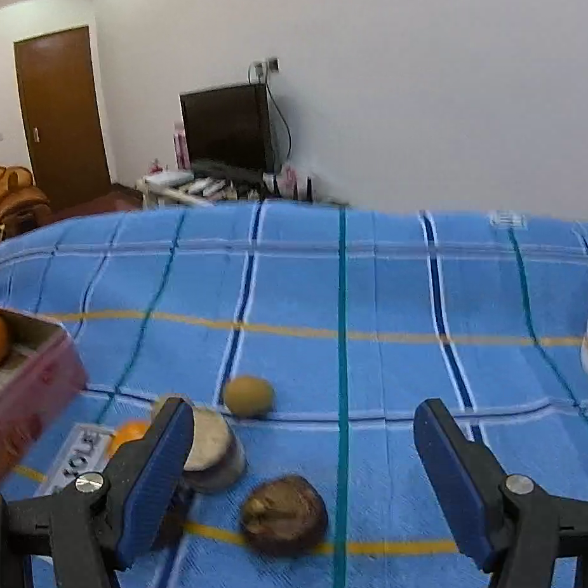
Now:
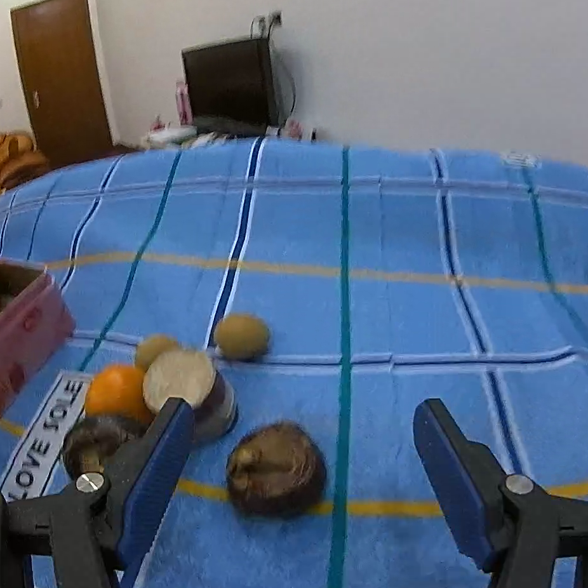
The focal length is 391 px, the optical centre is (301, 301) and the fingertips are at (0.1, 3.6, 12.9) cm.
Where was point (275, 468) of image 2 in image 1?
[283, 516]
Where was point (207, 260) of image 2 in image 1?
[213, 321]
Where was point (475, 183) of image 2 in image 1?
[464, 245]
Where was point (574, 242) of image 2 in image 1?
[557, 298]
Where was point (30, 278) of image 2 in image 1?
[46, 333]
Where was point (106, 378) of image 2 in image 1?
[124, 433]
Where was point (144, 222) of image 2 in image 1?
[151, 279]
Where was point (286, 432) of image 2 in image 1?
[293, 483]
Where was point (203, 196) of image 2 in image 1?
[208, 257]
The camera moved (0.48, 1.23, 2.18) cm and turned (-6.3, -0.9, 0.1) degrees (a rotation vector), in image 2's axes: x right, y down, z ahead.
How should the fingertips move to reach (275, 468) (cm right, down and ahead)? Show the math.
Match in image 1: (283, 516)
Lens distortion: significant, but it mostly cancels in the depth
Corrected for the turn = (283, 516) rotated by (6.3, 0.9, -0.1) degrees = (290, 463)
Parallax in x = 290 − 275 = 15 px
Pixels from centre = 290 − 301 = -11 px
Depth = (focal length × move right − pixels from centre × move ahead) ÷ parallax = (391 × 0.48 − (-11) × 2.18) ÷ 15 = (187.68 − (-23.98)) ÷ 15 = 211.66 ÷ 15 = 14.1 cm
Right of the camera ≈ -1.0 cm
Down from the camera ≈ 6.4 cm
Offset = (right, down, depth) − fingertips = (-1.0, 6.4, 14.1) − (0.1, 3.6, 12.9) = (-1.1, 2.8, 1.2) cm
Would closing now pinch that exact spot? no
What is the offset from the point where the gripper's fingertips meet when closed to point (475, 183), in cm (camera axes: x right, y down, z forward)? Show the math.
Match in image 1: (464, 245)
Lens distortion: too large to triangulate
Depth by eye ≈ 27.1 cm
Right of the camera ≈ 13.4 cm
Down from the camera ≈ -9.1 cm
Offset = (right, down, depth) − fingertips = (13.4, -9.1, 27.1) − (0.1, 3.6, 12.9) = (13.3, -12.7, 14.2) cm
Would closing now pinch that exact spot? no
